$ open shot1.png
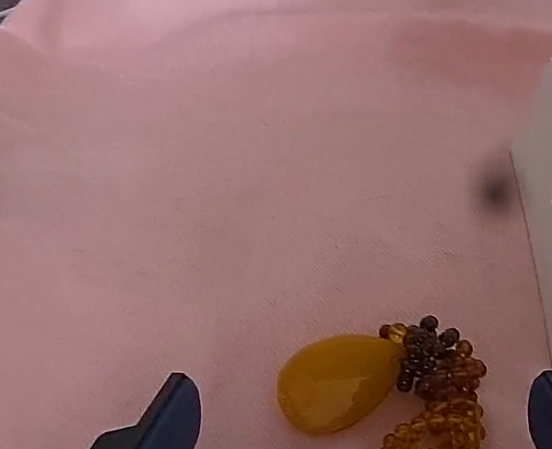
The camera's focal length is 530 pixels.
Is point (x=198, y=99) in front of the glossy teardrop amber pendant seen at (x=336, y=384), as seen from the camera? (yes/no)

No

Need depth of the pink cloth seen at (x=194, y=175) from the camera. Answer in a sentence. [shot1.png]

The photo places the pink cloth seen at (x=194, y=175) at a depth of 182 mm.

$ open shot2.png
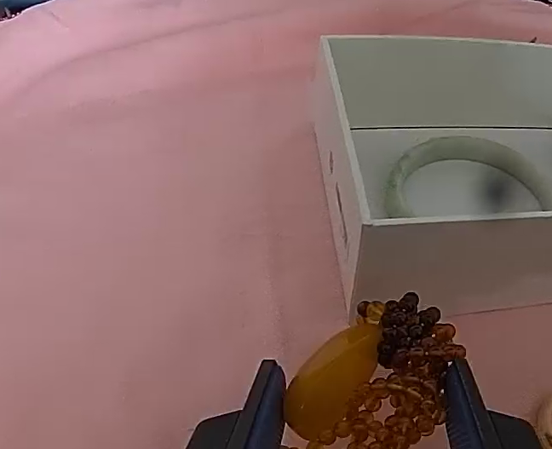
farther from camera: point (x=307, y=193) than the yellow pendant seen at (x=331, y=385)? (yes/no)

Yes

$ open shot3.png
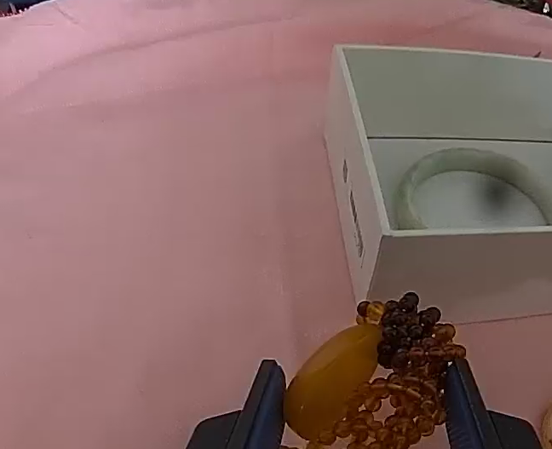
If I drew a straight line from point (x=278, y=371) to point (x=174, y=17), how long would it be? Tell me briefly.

Straight-line distance, point (x=278, y=371) to point (x=174, y=17): 210 mm.

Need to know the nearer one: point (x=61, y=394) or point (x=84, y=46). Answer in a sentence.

Of the two, point (x=61, y=394) and point (x=84, y=46), the one nearest the camera is point (x=61, y=394).

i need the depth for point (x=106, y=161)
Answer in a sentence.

The distance from the camera to point (x=106, y=161) is 214 mm.

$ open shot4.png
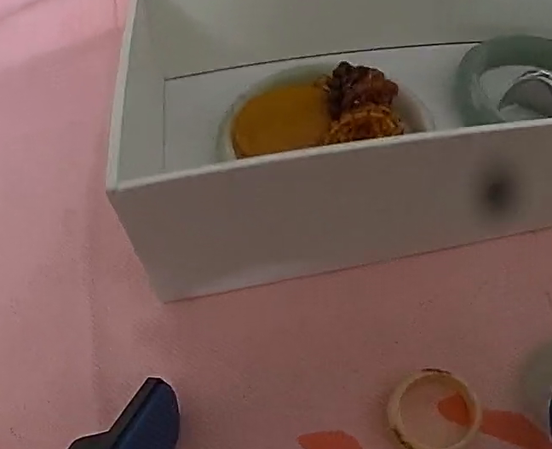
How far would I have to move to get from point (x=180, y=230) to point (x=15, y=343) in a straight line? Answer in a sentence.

Measured in 3D, the distance from point (x=180, y=230) to point (x=15, y=343) is 67 mm.

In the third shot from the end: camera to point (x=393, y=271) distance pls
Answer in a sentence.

The distance between the lens and point (x=393, y=271) is 138 mm.

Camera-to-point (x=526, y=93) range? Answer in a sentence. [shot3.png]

The distance from the camera to point (x=526, y=93) is 203 mm.

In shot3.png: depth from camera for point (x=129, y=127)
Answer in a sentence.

Point (x=129, y=127) has a depth from the camera of 228 mm.

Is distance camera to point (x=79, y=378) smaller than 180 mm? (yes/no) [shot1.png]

Yes

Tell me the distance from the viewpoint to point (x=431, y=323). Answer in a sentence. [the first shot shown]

The scene depth at point (x=431, y=323) is 142 mm.

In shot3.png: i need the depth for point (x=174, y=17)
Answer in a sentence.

From where the picture was taken, point (x=174, y=17) is about 260 mm away.

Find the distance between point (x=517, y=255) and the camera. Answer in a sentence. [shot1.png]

Point (x=517, y=255) appears at a camera distance of 160 mm.

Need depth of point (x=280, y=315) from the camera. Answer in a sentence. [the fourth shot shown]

Along the camera's viewing axis, point (x=280, y=315) is 134 mm out.

